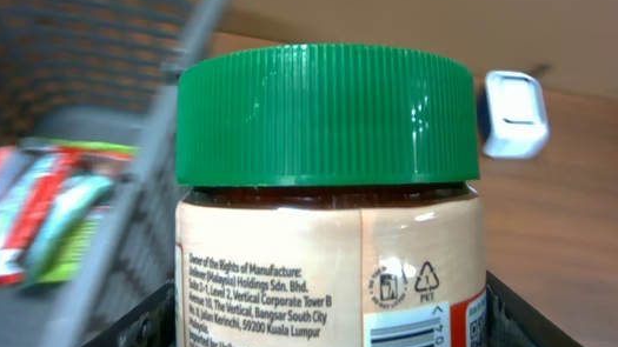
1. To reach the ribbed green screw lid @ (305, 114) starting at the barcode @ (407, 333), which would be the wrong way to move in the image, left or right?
right
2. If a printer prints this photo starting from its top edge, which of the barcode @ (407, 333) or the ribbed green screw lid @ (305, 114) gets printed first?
the ribbed green screw lid
